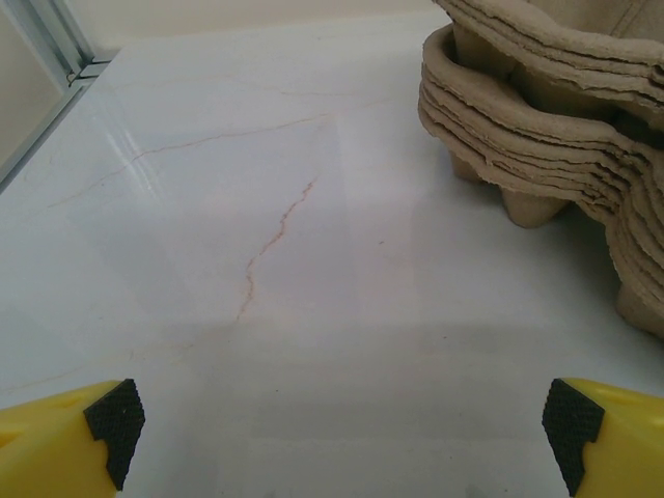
| extra camera distance the surface at (173, 210) compared to the surface at (307, 450) | 9.0 cm |
| the surface at (306, 433) camera range | 14.7 cm |
| Euclidean the surface at (306, 433)–the surface at (232, 195) | 14.0 cm |
| the surface at (99, 139) z distance from camera | 29.1 cm |
| farther object (the surface at (607, 272) | the surface at (583, 436)) | the surface at (607, 272) |
| the surface at (232, 195) distance from lens | 23.5 cm |
